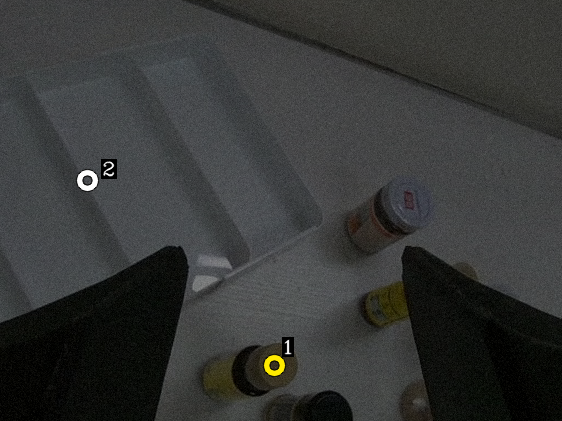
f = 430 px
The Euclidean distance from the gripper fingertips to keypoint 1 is 15.9 centimeters.
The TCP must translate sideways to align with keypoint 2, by 21.3 centimeters to the left.
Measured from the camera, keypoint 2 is 42.3 centimeters away.
